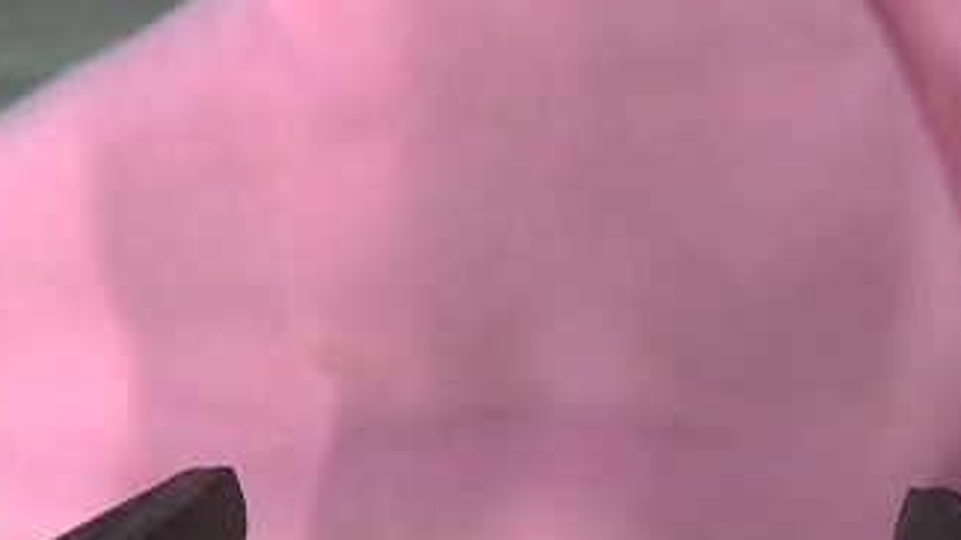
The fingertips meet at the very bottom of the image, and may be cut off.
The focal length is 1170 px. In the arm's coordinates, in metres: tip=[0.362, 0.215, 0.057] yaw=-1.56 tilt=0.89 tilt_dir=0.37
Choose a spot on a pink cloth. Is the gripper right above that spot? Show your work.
Pink cloth: pixel (654, 200)
Where the gripper would land: (602, 502)
Gap right in the picture ≈ 0.008 m
Gap up in the picture ≈ 0.041 m
Picture right, in the arm's axes = (cos(yaw), sin(yaw)) = (cos(-1.56), sin(-1.56)) = (0.011, -1.000)
Picture up, in the arm's axes = (-sin(yaw), cos(yaw)) = (1.000, 0.011)
Move = gap right × picture right + gap up × picture up = 0.008 × (0.011, -1.000) + 0.041 × (1.000, 0.011) = (0.041, -0.008) m
Target = tip + move = (0.362, 0.215) + (0.041, -0.008) = (0.403, 0.207) m
Distance to move = √(0.041² + (-0.008)²) = 0.042 m
Lined up (within 0.02 m)? 0.042 ≥ 0.02, so no
